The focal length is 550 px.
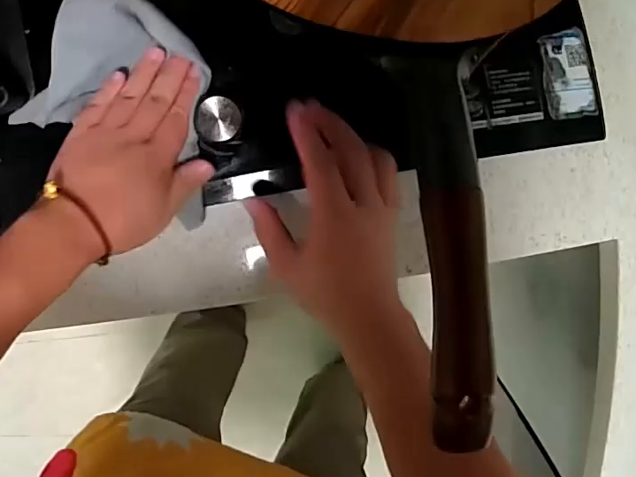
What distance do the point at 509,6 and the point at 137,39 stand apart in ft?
0.94

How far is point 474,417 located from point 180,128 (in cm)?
29.5

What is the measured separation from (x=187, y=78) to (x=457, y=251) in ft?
0.88

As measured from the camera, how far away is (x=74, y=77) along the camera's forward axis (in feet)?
1.34

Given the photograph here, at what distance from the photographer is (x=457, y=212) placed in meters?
0.26

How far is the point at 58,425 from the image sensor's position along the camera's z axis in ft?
5.15

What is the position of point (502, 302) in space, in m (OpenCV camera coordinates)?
(0.548, 0.174, 1.528)

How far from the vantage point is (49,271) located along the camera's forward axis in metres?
0.34

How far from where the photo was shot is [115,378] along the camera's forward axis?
1464mm

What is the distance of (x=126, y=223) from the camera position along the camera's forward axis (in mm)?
381

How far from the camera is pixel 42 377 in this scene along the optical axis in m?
1.43

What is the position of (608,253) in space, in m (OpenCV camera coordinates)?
(0.301, 0.010, 0.501)

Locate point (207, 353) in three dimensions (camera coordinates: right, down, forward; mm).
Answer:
(-191, 203, 936)

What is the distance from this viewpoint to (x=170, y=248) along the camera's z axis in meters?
0.47

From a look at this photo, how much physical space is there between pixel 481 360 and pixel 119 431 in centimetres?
54.8

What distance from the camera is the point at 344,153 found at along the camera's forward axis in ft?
1.27
